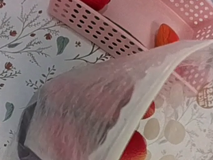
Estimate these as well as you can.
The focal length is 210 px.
Prompt: Give the depth of the surface at column 109, row 25 relative to the camera. A rough figure will do. Don't use digits.
Response: Twenty-eight centimetres.

Prompt: Next, the distance between the surface at column 109, row 46 and the surface at column 48, row 61. A rough figure will do. Don't use digits.
Response: Ten centimetres.

Prompt: Estimate, in the real 3D scene, the distance from the surface at column 11, row 141 to the surface at column 189, row 0. A rough figure will do. Don't use digits.
Response: Forty-two centimetres.

Prompt: Along the viewing direction, how far away is the surface at column 20, row 134? A rough figure will do. Don't use digits.
Response: Twenty-seven centimetres.

Prompt: Say how far the surface at column 109, row 25 is from the surface at column 7, row 113. A rough figure will do. Don't use digits.
Response: Nineteen centimetres.

Prompt: is the surface at column 109, row 46 more distant from the lens than the surface at column 7, row 113
Return a boolean.
Response: True

Prompt: Say the depth of the surface at column 189, row 0. A rough figure will do. Don't use digits.
Response: Forty centimetres.

